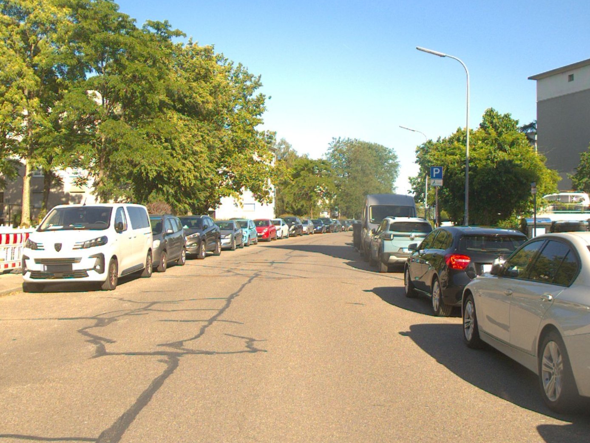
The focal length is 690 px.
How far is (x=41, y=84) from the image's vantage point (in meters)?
41.7

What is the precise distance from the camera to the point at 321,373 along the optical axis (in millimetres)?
6706

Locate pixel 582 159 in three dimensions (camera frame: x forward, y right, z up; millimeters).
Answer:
(61001, 25346, 5196)

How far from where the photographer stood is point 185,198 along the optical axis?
183 feet

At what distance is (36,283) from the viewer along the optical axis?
14.5m

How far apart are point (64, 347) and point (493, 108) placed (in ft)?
100.0

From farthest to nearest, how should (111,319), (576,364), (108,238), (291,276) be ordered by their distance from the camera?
(291,276), (108,238), (111,319), (576,364)

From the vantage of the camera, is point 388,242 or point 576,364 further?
point 388,242

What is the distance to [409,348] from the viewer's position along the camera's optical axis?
8.18 m

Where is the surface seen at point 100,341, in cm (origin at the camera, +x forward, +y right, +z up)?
(853, -243, -142)

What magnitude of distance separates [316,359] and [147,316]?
164 inches

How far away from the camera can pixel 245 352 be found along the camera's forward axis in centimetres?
773

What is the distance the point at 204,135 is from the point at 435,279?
48.2 meters

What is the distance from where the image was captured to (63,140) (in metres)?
38.3

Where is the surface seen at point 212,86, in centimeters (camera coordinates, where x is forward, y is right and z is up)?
(5557, -670, 1047)

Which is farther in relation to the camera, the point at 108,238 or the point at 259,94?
the point at 259,94

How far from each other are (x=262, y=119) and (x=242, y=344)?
65545 mm

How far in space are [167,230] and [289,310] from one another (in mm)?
10072

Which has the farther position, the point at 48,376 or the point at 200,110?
the point at 200,110

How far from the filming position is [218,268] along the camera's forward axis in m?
20.7

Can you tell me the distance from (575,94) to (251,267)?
59.2 metres

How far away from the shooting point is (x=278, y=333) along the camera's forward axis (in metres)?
9.10

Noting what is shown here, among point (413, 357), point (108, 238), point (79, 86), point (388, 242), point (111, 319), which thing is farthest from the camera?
point (79, 86)
